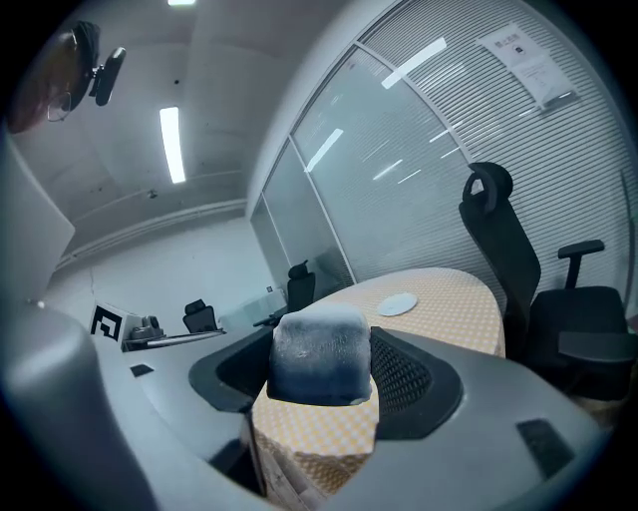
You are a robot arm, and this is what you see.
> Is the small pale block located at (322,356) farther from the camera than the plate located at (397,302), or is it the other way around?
the plate
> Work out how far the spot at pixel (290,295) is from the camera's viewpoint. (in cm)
164cm
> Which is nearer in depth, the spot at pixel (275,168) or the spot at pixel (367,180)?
the spot at pixel (367,180)
